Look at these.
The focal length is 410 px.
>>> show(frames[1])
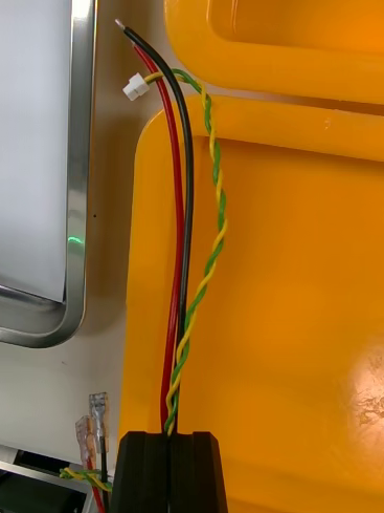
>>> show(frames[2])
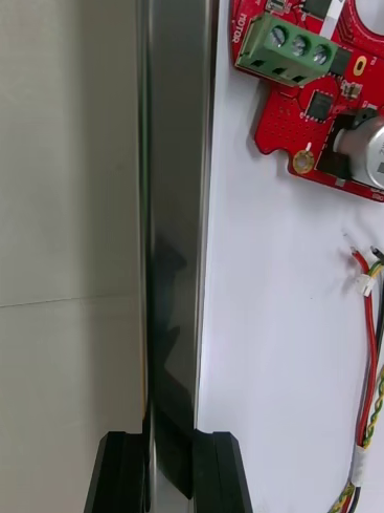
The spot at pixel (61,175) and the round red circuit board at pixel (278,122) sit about 7.2 centimeters from each other.
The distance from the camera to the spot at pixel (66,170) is 12.0 centimeters.
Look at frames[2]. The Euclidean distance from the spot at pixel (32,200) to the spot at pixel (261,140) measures 7.6 centimeters.
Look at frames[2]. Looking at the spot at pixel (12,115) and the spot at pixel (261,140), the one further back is the spot at pixel (261,140).
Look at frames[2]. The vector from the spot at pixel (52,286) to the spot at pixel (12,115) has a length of 5.5 centimeters.
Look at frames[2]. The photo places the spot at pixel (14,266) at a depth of 12.8 centimeters.
